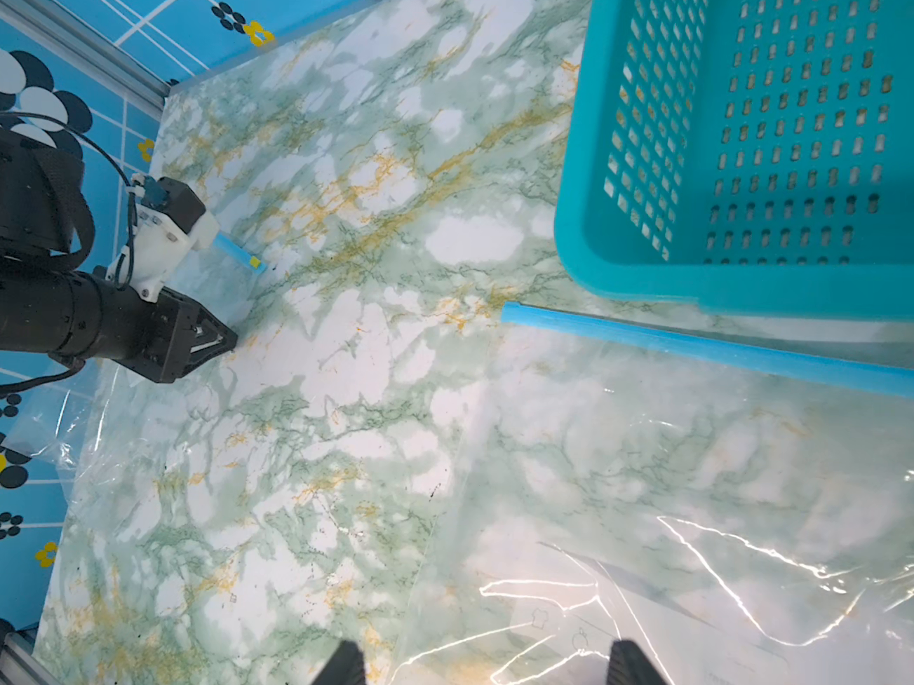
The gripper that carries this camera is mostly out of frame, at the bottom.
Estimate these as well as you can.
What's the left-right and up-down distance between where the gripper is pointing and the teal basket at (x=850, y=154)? right: 192 mm; up: 86 mm
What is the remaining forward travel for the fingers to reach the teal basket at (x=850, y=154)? roughly 209 mm
